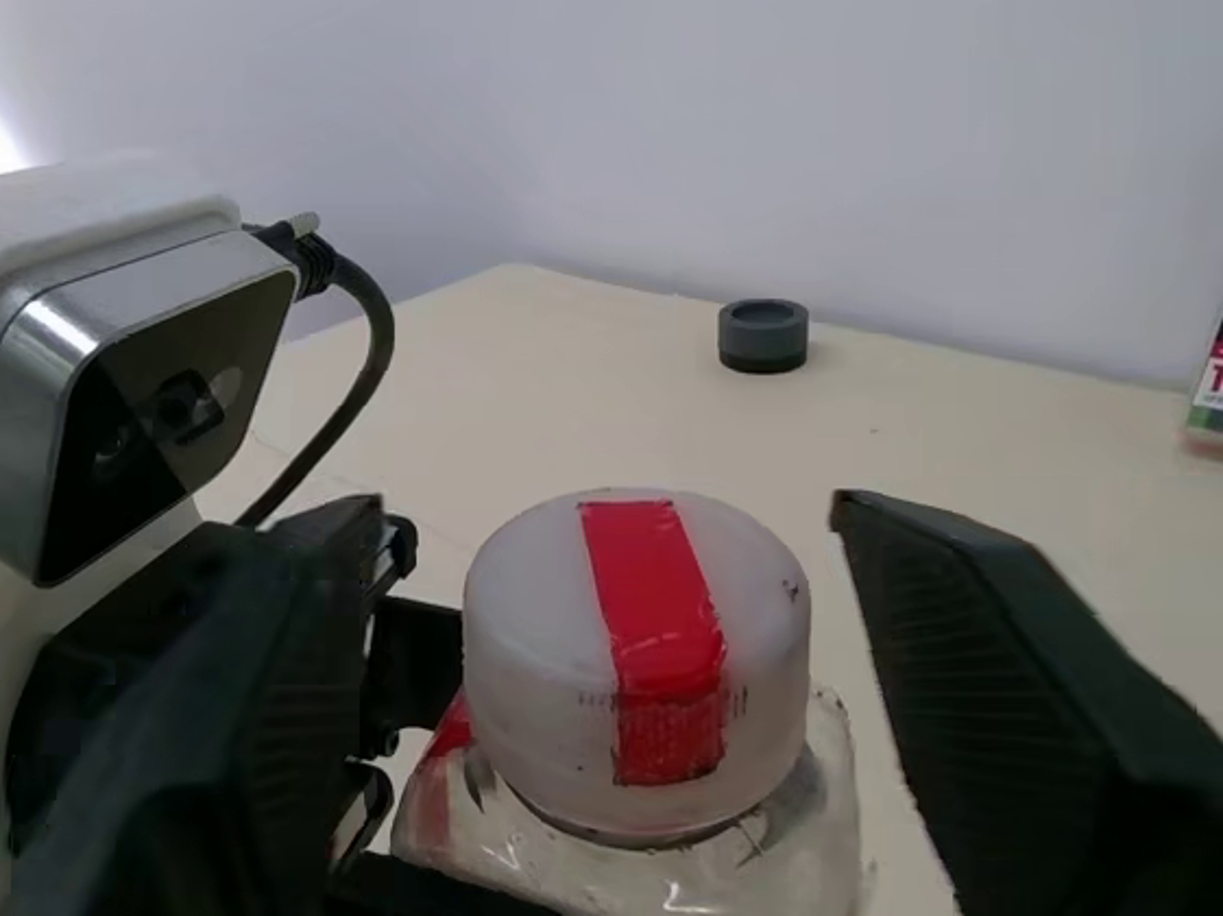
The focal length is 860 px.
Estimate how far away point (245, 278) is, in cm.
11.6
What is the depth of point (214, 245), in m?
0.118
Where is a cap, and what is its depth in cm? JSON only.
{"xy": [637, 648], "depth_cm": 8.1}
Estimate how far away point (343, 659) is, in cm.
8.0
